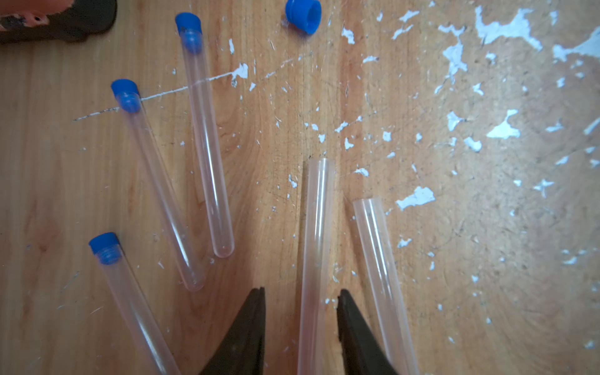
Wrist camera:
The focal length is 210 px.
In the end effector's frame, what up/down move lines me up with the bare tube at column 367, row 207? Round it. For the arm to point straight at the bare tube at column 367, row 207, its up/down shift in gripper coordinates is 2 centimetres up.
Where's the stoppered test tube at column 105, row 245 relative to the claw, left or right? Left, I think.
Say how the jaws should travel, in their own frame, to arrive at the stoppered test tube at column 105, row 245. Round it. It's 15 centimetres left, 3 centimetres down and 6 centimetres forward.
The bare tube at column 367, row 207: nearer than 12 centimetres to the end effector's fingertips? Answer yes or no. Yes
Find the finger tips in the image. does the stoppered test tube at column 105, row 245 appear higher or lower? In the image, the stoppered test tube at column 105, row 245 appears higher than the finger tips.
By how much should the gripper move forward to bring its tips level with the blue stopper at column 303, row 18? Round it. Close to 9 centimetres.
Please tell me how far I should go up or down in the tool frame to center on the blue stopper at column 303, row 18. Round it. The up/down offset of the blue stopper at column 303, row 18 from the tool axis, in gripper coordinates, is 11 centimetres up.
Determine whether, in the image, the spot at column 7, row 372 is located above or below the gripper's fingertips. The spot at column 7, row 372 appears below the gripper's fingertips in the image.
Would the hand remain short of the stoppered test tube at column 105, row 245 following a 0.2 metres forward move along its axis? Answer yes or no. No
